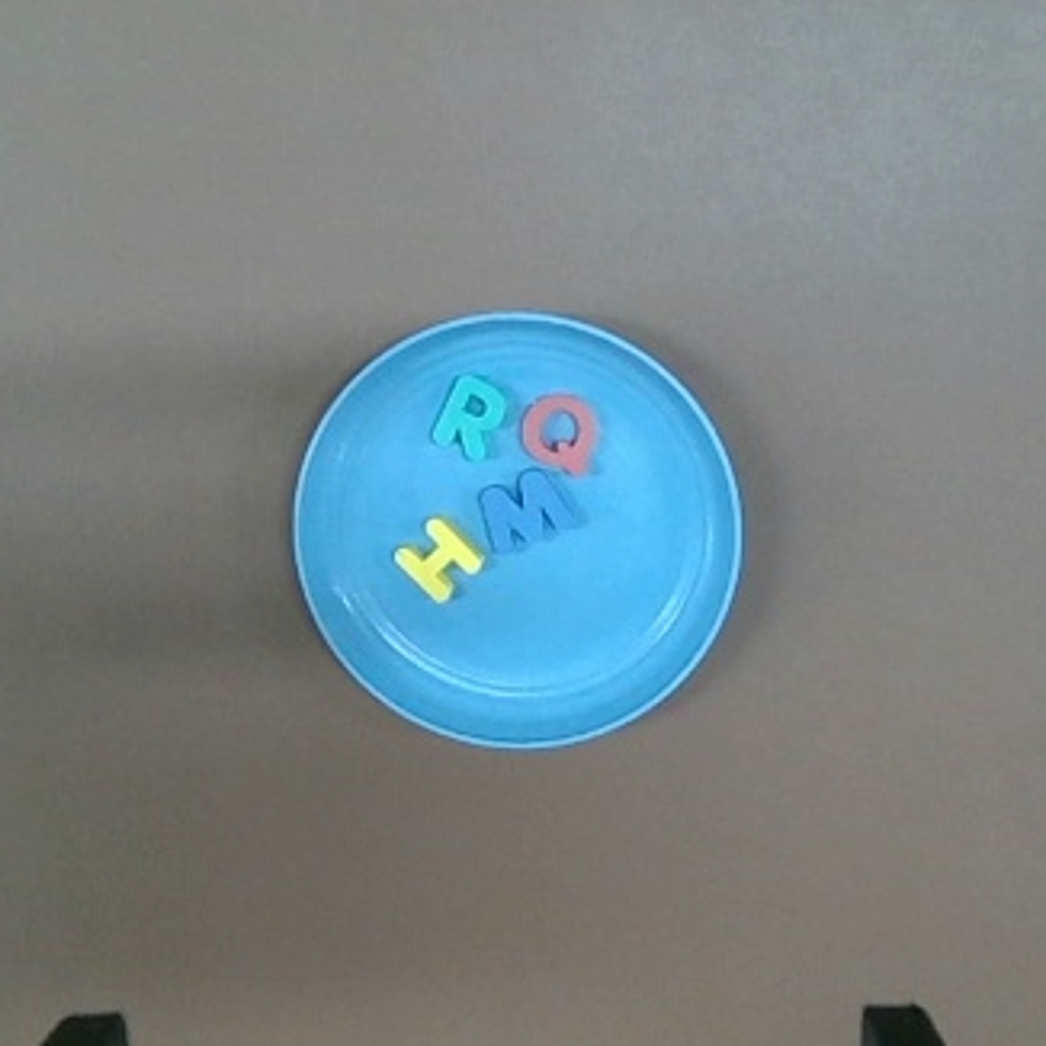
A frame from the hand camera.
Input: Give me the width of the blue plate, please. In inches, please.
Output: 7.8
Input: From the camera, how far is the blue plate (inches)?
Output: 22.4
